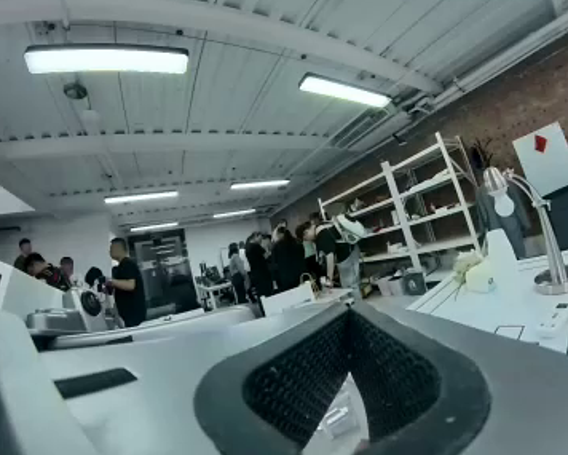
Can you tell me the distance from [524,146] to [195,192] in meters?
5.405

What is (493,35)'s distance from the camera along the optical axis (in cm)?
156.3

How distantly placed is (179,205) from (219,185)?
1174mm

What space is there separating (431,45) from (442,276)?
290.2cm

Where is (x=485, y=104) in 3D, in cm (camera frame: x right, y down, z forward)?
(254.8, -154.6, 211.8)

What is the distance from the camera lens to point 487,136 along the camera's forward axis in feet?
7.298

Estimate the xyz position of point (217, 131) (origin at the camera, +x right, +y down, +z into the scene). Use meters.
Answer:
(-0.955, -1.277, 3.219)

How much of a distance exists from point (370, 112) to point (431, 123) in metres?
1.060

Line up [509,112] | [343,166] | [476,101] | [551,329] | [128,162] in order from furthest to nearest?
[343,166] → [128,162] → [476,101] → [509,112] → [551,329]

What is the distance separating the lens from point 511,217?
72.98 inches

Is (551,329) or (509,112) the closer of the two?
(551,329)

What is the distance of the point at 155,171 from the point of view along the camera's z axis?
13.221 feet

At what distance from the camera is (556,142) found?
3.991 ft

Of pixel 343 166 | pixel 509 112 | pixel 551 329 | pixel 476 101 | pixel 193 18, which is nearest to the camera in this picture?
pixel 551 329

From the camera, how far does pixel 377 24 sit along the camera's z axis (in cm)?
160.5

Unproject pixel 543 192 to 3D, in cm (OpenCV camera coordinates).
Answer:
(243.7, -23.3, 144.6)

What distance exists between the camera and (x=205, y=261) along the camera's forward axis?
568.7cm

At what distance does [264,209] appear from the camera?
5.801 metres

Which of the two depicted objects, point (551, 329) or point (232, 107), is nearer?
point (551, 329)

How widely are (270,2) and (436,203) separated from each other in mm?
3316

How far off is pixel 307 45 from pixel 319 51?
0.467 ft

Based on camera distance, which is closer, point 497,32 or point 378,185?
point 497,32

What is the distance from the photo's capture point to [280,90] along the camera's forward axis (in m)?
2.516
